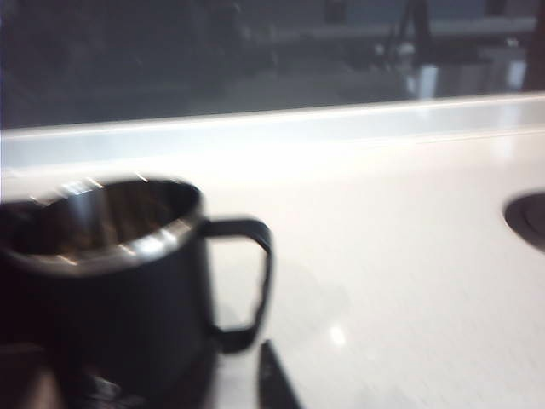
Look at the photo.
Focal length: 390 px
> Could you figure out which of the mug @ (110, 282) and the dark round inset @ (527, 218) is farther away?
dark round inset
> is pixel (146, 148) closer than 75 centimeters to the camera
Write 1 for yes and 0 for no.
1
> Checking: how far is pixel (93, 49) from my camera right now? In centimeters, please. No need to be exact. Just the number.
51
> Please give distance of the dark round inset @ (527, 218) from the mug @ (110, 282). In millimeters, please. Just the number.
366
